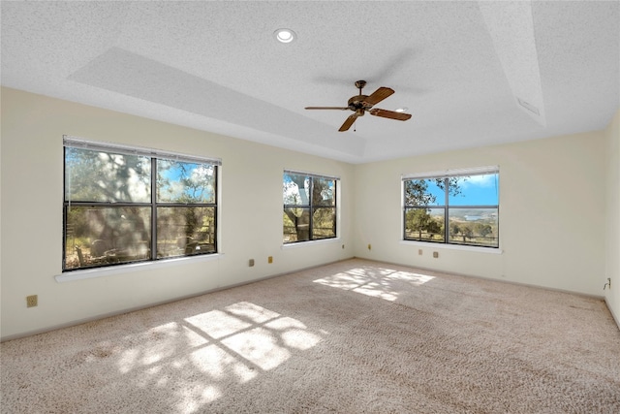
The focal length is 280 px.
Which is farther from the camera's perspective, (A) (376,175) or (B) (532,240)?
(A) (376,175)

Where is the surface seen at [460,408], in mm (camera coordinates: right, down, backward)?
(923, 1235, -1689)

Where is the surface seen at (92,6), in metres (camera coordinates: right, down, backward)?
(-1.37, -1.26, -1.74)

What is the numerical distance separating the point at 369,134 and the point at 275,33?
10.7 ft

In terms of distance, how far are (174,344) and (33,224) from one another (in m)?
1.80

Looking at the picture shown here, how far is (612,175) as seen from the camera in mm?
3168

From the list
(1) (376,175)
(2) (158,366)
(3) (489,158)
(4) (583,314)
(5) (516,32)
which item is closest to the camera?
(5) (516,32)

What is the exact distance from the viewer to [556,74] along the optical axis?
7.21ft

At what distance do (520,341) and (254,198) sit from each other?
374cm

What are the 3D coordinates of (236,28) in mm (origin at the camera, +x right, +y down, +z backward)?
(-553, -1349, -2086)

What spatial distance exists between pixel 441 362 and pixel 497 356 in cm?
52

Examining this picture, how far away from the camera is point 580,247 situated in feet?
12.7

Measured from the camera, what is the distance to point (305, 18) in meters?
1.96

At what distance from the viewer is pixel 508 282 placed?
4449mm

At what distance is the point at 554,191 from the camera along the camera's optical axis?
4039 millimetres

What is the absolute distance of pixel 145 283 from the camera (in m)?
3.35

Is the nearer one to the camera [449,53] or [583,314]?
[449,53]

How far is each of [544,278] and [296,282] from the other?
12.3 feet

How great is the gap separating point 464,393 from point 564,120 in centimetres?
343

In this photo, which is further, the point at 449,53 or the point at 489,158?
the point at 489,158

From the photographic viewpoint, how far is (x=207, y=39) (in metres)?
2.23

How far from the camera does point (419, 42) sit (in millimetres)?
2230

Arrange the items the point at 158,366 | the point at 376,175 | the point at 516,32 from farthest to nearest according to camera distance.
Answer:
the point at 376,175 > the point at 158,366 > the point at 516,32
